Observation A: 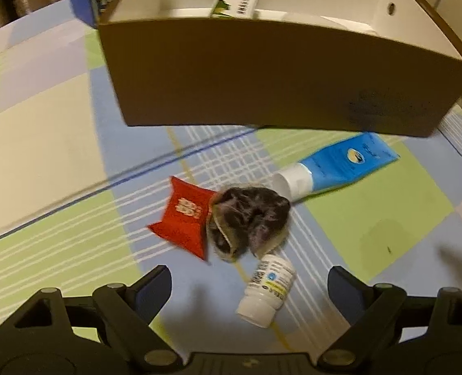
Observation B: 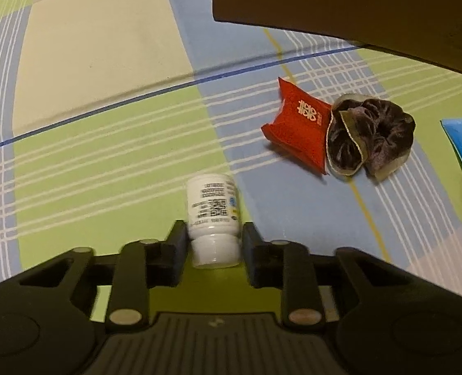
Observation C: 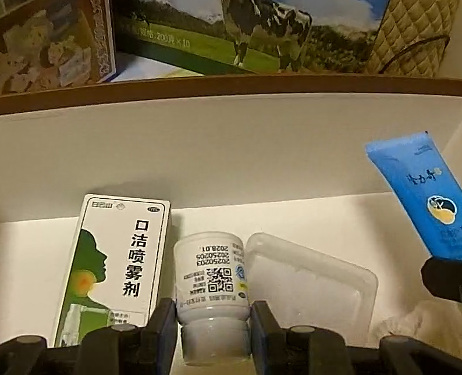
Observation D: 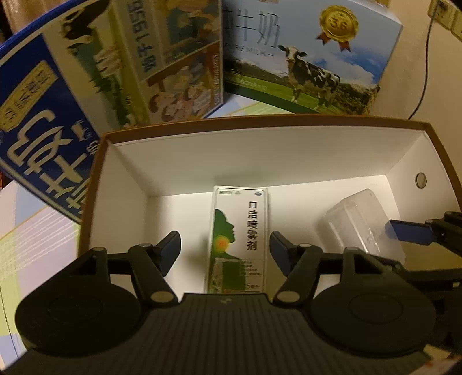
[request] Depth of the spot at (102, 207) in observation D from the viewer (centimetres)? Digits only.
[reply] 14.2
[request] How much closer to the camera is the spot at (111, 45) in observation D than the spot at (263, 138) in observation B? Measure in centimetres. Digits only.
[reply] 6.5
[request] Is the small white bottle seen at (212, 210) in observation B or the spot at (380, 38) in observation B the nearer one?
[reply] small white bottle seen at (212, 210) in observation B
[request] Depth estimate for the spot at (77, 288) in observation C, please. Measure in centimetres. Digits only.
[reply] 22.8
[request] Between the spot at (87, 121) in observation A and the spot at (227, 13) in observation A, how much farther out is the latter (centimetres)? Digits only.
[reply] 5.4
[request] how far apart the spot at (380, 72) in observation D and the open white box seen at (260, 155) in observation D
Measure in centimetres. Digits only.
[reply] 19.3
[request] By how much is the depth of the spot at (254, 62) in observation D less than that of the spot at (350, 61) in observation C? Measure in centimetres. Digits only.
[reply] 4.3
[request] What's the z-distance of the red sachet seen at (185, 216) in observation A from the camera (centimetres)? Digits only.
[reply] 21.8
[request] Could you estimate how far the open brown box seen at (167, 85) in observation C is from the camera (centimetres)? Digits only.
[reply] 21.1
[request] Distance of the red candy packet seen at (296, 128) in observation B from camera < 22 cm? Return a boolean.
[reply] true
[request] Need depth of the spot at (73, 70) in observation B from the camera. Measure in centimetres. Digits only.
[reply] 20.6
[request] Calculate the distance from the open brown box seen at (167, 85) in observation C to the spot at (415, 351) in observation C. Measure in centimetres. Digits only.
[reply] 16.8
